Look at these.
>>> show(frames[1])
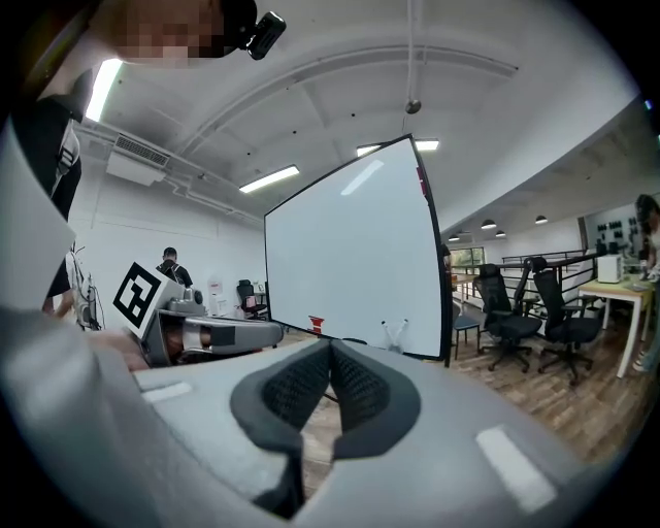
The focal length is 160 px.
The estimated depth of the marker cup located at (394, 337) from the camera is 1.8ft.
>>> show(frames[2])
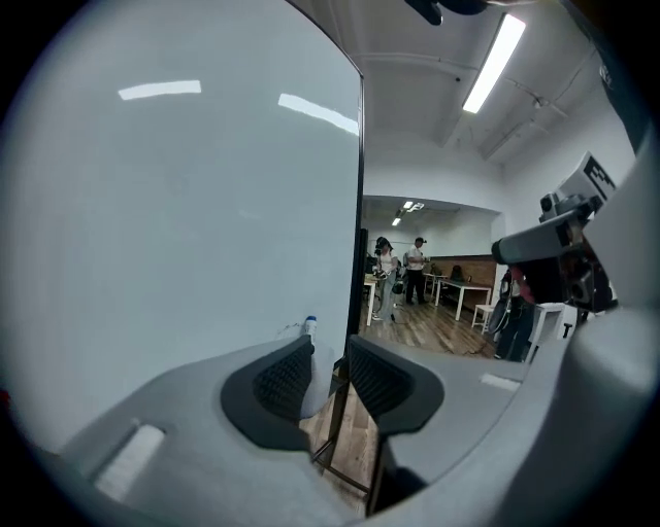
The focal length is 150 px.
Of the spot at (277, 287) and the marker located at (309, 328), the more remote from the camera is the marker located at (309, 328).
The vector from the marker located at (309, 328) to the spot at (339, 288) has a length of 0.4ft.
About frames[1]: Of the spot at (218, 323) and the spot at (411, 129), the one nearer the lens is the spot at (218, 323).
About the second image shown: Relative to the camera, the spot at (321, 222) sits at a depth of 0.8ft.
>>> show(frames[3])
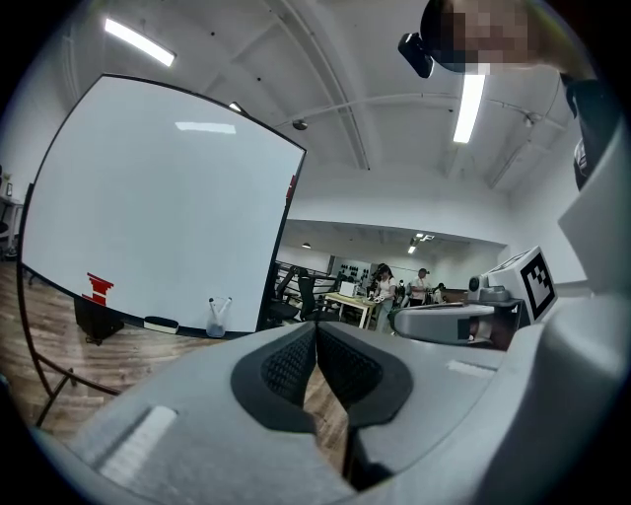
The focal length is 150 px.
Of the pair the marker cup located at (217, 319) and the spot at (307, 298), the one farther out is the spot at (307, 298).
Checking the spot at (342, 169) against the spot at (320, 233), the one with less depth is the spot at (342, 169).
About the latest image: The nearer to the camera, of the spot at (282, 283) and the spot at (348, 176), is the spot at (282, 283).
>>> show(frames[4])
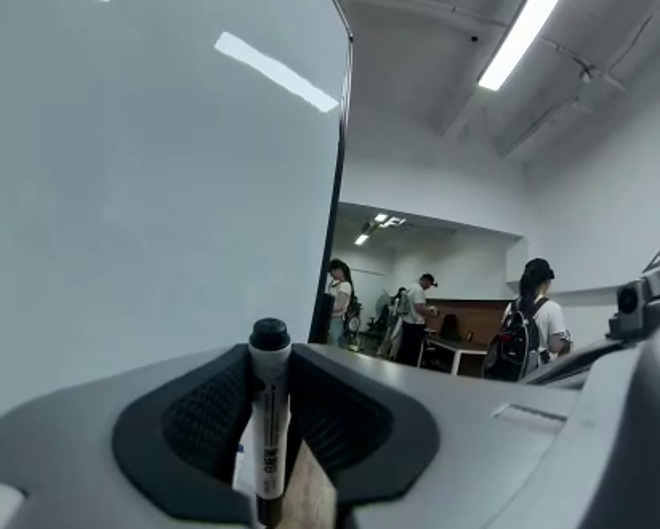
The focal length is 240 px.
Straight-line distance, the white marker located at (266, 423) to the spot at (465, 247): 16.9ft.
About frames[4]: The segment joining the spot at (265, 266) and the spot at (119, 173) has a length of 0.5ft.
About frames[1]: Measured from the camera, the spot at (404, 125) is 6.6ft away.
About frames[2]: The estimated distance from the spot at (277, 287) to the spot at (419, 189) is 9.6ft.
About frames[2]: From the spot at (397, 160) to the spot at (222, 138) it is 10.1ft.
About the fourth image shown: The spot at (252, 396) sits 0.3ft from the camera.
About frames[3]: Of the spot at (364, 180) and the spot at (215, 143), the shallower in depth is the spot at (215, 143).
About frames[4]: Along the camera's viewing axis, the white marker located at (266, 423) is 0.4ft out.
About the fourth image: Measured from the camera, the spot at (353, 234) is 15.8ft away.
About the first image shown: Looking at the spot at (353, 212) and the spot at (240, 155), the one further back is the spot at (240, 155).
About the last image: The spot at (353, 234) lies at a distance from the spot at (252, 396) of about 15.7ft.
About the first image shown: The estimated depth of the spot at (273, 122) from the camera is 6.7ft.
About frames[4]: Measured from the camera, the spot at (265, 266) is 0.8ft away.
